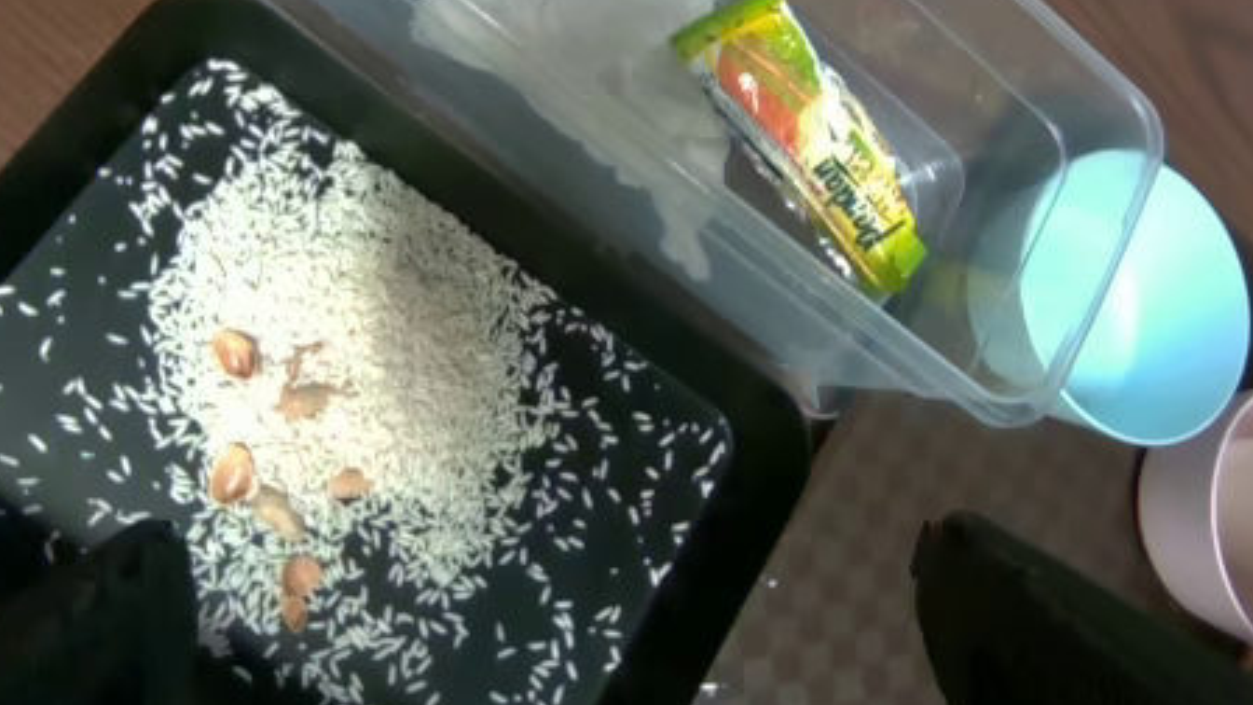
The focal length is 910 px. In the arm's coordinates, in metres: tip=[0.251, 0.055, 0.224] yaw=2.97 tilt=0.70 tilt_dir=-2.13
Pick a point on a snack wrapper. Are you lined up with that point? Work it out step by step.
Snack wrapper: at (795, 116)
Going straight down, the gripper lands at: (337, 457)
Gap right in the image ≈ 0.169 m
Gap up in the image ≈ 0.133 m
Image right, in the arm's axes = (cos(yaw), sin(yaw)) = (cos(2.97), sin(2.97)) = (-0.985, 0.171)
Image up, in the arm's axes = (-sin(yaw), cos(yaw)) = (-0.171, -0.985)
Move = gap right · image right + gap up · image up = 0.169 · (-0.985, 0.171) + 0.133 · (-0.171, -0.985) = (-0.189, -0.102) m
New position = tip + move = (0.251, 0.055) + (-0.189, -0.102) = (0.062, -0.047) m
Distance to move = √((-0.189)² + (-0.102)²) = 0.215 m
Lined up (within 0.02 m)? 0.215 ≥ 0.02, so no
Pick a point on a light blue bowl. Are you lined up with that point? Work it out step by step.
Light blue bowl: at (1167, 342)
Going straight down, the gripper lands at: (337, 457)
Gap right in the image ≈ 0.353 m
Gap up in the image ≈ 0.049 m
Image right, in the arm's axes = (cos(yaw), sin(yaw)) = (cos(2.97), sin(2.97)) = (-0.985, 0.171)
Image up, in the arm's axes = (-sin(yaw), cos(yaw)) = (-0.171, -0.985)
Move = gap right · image right + gap up · image up = 0.353 · (-0.985, 0.171) + 0.049 · (-0.171, -0.985) = (-0.356, 0.012) m
New position = tip + move = (0.251, 0.055) + (-0.356, 0.012) = (-0.105, 0.067) m
Distance to move = √((-0.356)² + 0.012²) = 0.356 m
Lined up (within 0.02 m)? 0.356 ≥ 0.02, so no
